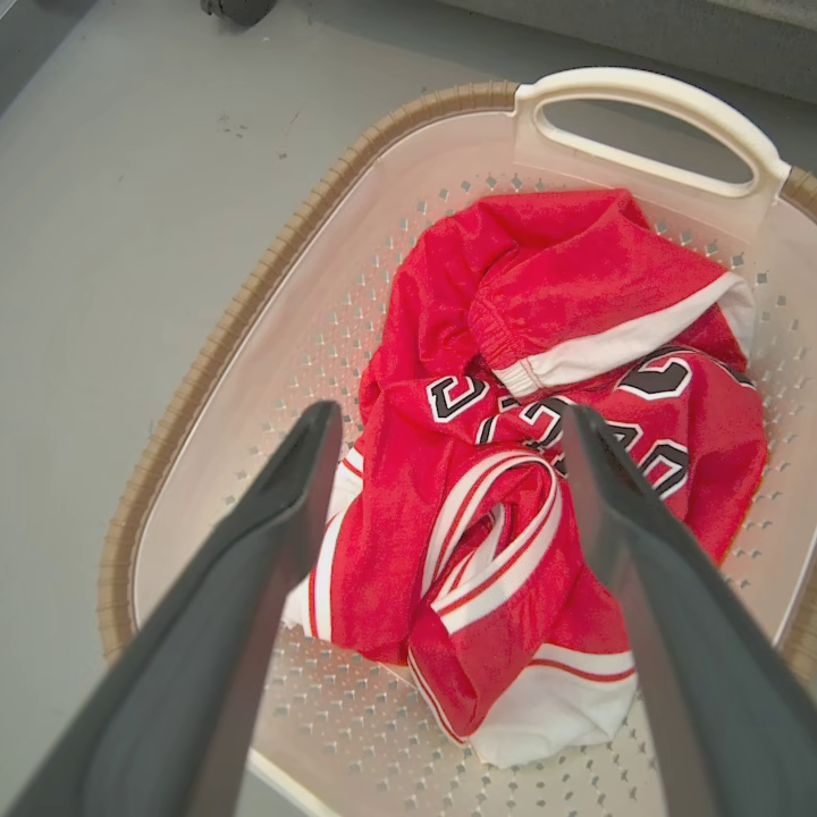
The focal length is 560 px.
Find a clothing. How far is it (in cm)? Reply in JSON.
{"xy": [557, 310], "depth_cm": 25.1}
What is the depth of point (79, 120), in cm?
49.8
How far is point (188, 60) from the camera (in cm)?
49.7
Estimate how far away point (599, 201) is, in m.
0.26
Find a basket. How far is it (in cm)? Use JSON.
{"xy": [351, 752], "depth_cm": 22.1}
